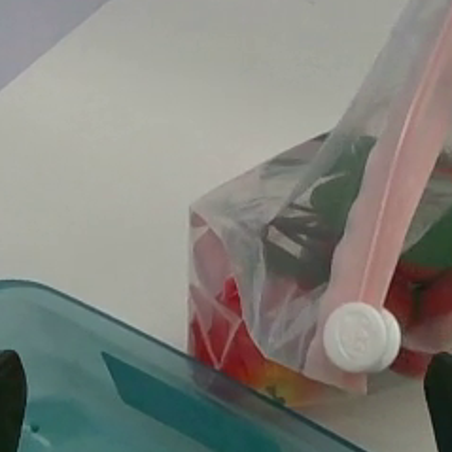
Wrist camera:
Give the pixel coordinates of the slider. (360, 335)
